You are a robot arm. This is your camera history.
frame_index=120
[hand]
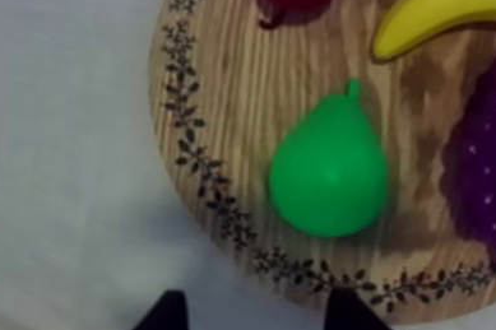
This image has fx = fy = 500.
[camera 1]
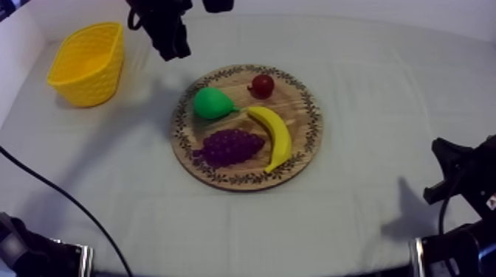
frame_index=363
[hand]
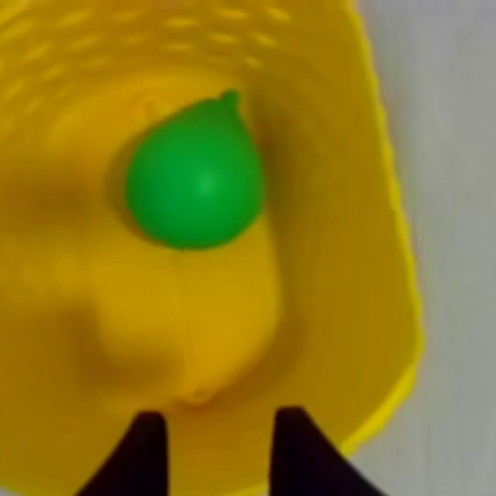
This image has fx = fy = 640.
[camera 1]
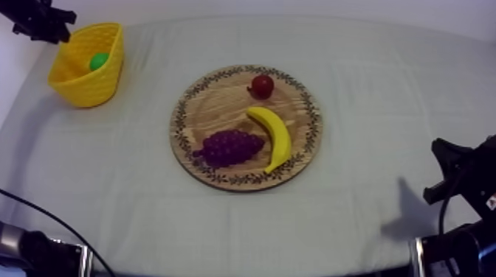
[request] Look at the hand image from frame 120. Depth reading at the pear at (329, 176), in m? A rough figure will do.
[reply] 0.26 meters
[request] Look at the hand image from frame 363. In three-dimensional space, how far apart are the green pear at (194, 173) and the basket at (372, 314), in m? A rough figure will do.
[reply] 0.10 meters
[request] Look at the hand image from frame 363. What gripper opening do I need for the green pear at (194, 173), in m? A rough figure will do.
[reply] 0.07 meters
